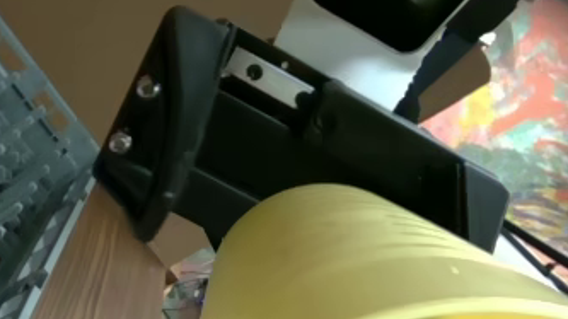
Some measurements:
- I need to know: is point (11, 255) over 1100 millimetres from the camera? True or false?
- False.
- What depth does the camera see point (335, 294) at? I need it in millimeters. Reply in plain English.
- The estimated depth of point (335, 294) from the camera is 74 millimetres.
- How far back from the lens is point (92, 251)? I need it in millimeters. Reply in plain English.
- Looking through the camera, point (92, 251) is about 778 millimetres away.
